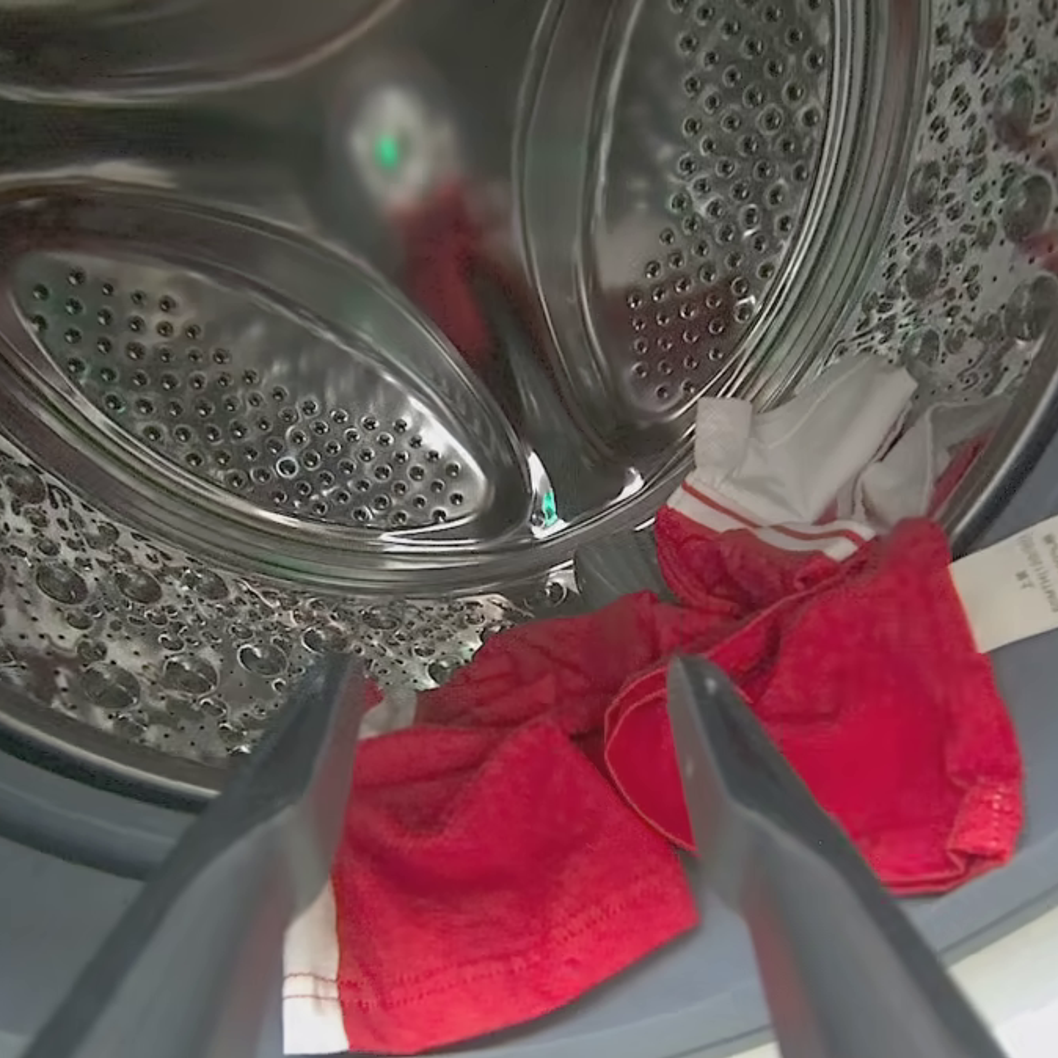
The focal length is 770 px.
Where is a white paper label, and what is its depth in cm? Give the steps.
Position in the image: (1027, 583)
Endpoints: (1011, 539), (1048, 629)
Size in pixels = √((1048 − 1011)² + (629 − 539)²) = 97 px
True size ≈ 2.4 cm
Depth = focal length × true size ÷ size in pixels = 770 × 2.4 ÷ 97 = 19.1 cm
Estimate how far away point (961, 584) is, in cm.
19.6
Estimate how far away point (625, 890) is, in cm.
19.8
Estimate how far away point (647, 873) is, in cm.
20.0
